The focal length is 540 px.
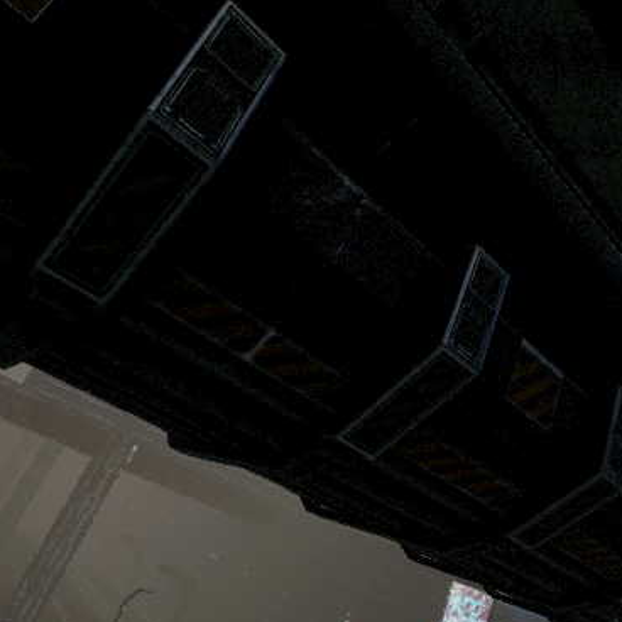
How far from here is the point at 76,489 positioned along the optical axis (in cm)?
3613

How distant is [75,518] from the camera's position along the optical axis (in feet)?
110

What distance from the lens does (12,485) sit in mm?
82532

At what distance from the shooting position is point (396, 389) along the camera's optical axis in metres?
2.25

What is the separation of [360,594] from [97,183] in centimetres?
3293

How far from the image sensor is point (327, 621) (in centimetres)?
3114

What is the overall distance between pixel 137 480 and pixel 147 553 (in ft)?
52.6

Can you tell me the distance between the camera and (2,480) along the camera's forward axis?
6200 cm

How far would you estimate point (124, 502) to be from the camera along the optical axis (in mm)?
68741

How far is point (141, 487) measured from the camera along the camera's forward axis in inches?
2618

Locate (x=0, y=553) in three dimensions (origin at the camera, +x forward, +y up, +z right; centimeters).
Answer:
(4999, -2168, -2717)

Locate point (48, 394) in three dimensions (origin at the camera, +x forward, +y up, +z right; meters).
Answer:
(32.82, -4.97, -15.01)

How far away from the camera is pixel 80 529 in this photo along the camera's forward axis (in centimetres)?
3351

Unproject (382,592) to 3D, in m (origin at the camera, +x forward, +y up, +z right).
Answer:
(28.77, -15.52, 4.03)

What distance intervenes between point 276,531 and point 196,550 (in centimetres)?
1202
